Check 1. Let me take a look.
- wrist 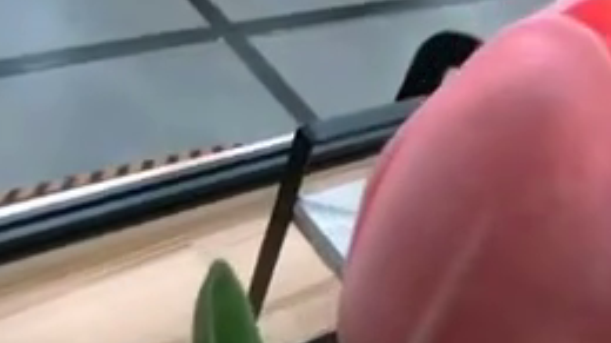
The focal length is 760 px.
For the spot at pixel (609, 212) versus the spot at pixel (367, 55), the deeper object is the spot at pixel (367, 55).
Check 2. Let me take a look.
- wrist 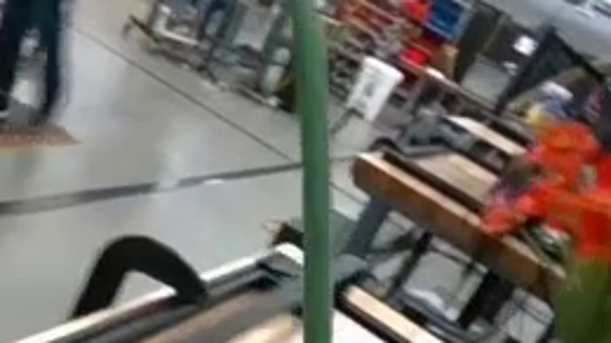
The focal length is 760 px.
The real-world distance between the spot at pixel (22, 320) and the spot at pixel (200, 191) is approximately 5.6 ft.
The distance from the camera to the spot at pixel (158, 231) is 9.7 ft.
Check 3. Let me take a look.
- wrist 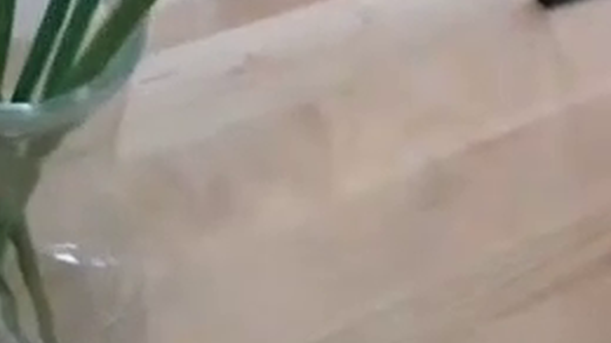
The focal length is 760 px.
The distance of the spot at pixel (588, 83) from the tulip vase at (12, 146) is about 0.9 ft.
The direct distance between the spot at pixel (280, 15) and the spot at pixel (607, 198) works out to 0.5 ft.
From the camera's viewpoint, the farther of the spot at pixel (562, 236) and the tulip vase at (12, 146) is the spot at pixel (562, 236).
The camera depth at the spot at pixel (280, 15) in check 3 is 1.1 ft.
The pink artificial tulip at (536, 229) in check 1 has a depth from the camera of 0.2 ft.
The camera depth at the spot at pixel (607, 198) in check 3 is 1.1 ft.
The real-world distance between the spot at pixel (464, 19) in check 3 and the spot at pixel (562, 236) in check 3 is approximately 0.4 ft.
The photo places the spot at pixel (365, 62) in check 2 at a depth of 17.5 ft.
